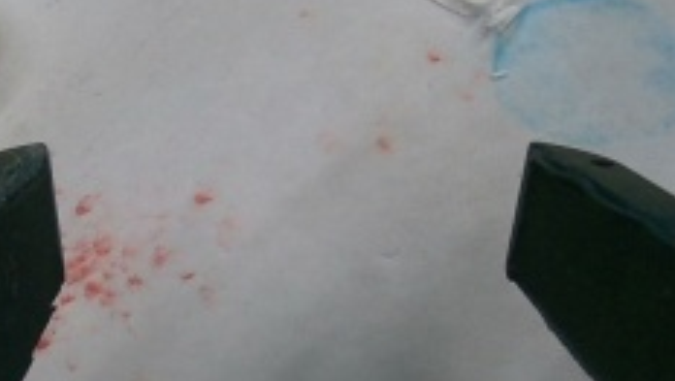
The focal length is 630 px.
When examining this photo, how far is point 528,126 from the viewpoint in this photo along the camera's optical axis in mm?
152

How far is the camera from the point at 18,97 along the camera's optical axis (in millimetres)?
184

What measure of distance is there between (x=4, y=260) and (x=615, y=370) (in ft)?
0.272

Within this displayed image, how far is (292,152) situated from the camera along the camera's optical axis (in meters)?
0.157

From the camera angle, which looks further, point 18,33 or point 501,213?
point 18,33

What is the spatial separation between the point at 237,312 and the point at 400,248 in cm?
3.8

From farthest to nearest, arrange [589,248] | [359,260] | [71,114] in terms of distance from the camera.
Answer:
[71,114] → [359,260] → [589,248]

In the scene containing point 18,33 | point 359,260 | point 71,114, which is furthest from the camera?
point 18,33

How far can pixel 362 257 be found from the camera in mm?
139

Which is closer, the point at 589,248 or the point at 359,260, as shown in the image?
the point at 589,248

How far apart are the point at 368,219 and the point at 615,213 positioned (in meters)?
0.066

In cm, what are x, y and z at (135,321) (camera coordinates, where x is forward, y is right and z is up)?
(13.7, -4.6, -3.0)

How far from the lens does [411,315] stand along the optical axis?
0.427 feet

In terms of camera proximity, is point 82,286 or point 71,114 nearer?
point 82,286

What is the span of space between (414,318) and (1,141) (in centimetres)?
12.9

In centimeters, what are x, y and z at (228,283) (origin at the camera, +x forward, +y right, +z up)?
(14.0, -2.5, -2.1)

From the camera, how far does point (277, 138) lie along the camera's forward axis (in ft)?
0.527

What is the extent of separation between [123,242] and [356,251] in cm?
5.7

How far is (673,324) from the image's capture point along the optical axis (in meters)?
0.076

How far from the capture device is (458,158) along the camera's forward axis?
15.0 centimetres

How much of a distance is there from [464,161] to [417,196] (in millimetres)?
14

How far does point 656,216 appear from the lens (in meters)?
0.082

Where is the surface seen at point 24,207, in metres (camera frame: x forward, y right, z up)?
(0.090, -0.047, -0.003)
